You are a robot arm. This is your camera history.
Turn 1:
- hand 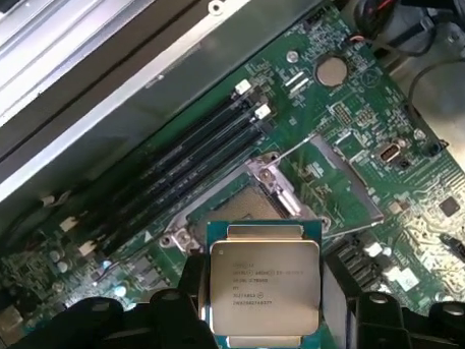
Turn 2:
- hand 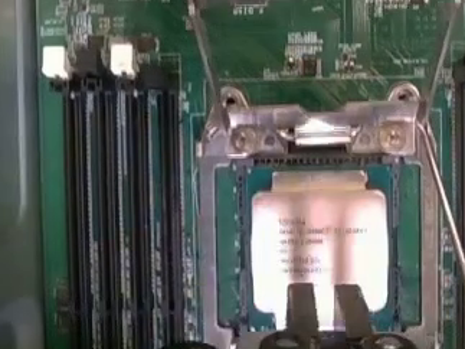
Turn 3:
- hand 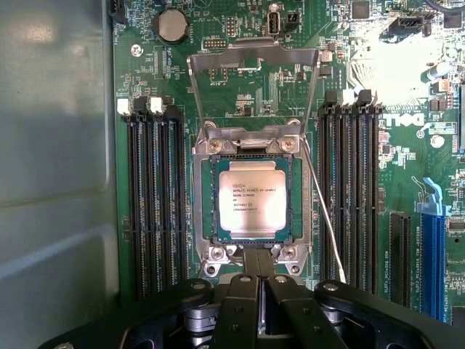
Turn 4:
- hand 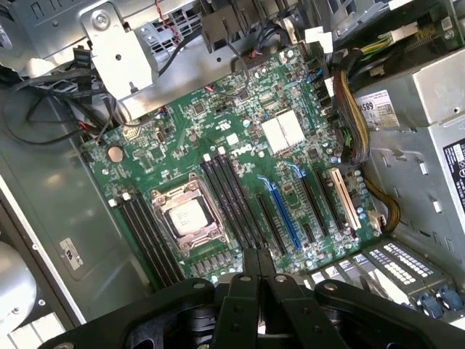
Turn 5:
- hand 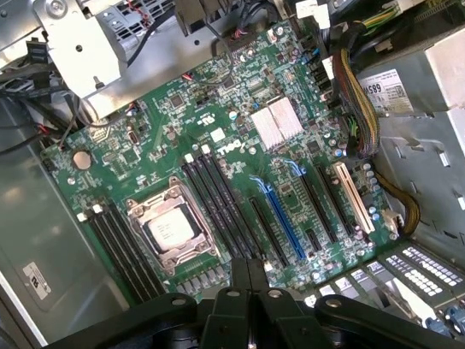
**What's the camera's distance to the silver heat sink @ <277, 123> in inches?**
14.2

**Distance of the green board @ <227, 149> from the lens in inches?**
14.6

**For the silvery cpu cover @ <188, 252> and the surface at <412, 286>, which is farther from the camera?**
silvery cpu cover @ <188, 252>

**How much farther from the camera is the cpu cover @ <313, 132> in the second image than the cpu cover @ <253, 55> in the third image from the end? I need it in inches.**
2.0

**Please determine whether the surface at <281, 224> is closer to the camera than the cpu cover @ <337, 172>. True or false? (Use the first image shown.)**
True.

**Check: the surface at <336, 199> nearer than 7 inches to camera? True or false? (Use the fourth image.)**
False.

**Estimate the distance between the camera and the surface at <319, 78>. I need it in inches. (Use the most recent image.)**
14.2

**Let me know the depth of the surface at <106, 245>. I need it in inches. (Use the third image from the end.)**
7.4

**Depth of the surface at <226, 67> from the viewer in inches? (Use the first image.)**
10.2

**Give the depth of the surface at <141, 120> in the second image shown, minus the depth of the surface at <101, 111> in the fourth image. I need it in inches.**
-7.8

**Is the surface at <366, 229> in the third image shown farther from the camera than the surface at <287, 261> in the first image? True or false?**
True.

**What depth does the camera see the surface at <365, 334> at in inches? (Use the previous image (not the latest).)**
3.6

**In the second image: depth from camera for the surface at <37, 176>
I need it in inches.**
7.5

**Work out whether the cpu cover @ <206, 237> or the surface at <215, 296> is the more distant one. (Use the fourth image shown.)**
cpu cover @ <206, 237>

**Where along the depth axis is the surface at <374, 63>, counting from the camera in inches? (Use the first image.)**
10.5

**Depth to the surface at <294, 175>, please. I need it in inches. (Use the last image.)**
14.9

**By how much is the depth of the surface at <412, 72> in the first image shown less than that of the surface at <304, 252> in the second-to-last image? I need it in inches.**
4.3

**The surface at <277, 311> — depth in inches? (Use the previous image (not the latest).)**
3.7

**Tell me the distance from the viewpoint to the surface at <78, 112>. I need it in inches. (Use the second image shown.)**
7.2

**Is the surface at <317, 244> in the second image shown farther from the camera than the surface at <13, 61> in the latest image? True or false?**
False.

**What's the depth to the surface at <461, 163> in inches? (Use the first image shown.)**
11.2

